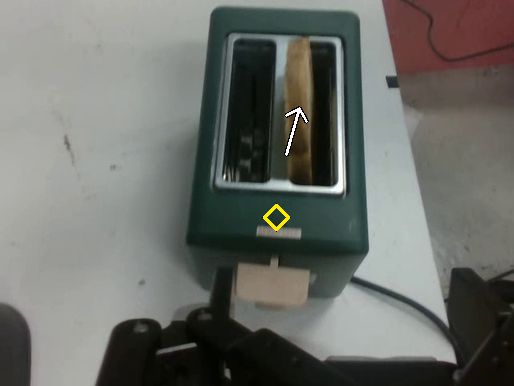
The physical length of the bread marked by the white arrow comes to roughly 10.4 centimetres.
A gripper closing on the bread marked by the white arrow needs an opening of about 1.8 centimetres.
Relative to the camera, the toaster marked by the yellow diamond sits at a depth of 33.5 centimetres.
